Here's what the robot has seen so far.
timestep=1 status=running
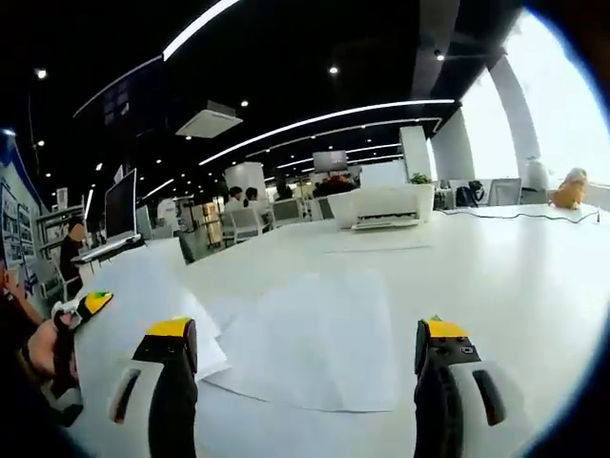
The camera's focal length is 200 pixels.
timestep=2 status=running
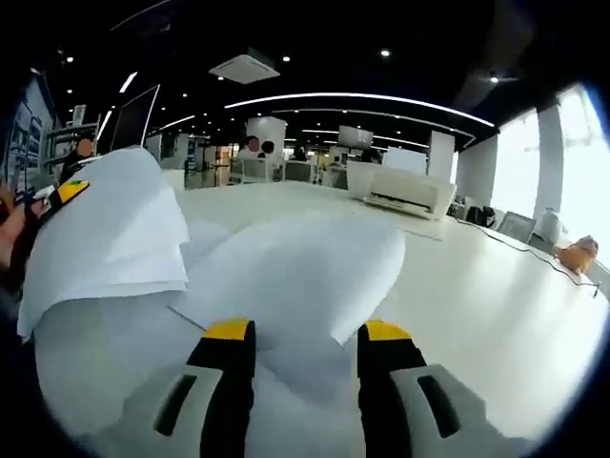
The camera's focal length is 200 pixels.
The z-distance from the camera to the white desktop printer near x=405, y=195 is 0.685 m.
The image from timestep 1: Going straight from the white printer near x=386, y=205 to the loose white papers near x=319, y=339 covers 0.656 m.
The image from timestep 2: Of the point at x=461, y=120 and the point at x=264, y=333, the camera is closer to the point at x=264, y=333.
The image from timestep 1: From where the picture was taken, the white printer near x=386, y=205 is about 0.740 m away.
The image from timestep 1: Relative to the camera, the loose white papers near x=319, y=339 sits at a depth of 0.201 m.
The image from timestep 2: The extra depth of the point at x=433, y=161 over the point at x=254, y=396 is 4.320 m.
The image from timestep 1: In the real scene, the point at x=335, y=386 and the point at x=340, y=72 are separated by 3.532 m, point to point.
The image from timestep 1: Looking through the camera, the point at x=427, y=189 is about 0.616 m away.
